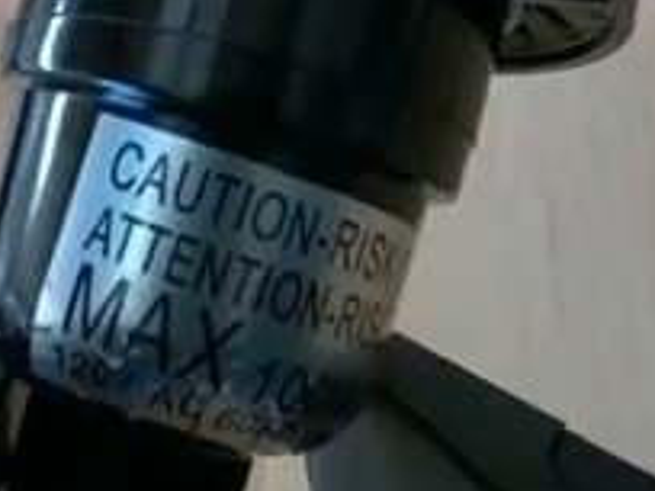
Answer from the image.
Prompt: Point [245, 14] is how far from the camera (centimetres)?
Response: about 7.6 centimetres

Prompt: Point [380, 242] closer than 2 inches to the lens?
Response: no

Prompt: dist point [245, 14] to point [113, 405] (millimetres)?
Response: about 31 millimetres

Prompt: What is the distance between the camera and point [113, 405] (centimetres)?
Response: about 7.8 centimetres

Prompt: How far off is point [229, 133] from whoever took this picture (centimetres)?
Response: about 7.6 centimetres

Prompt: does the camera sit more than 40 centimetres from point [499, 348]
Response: no

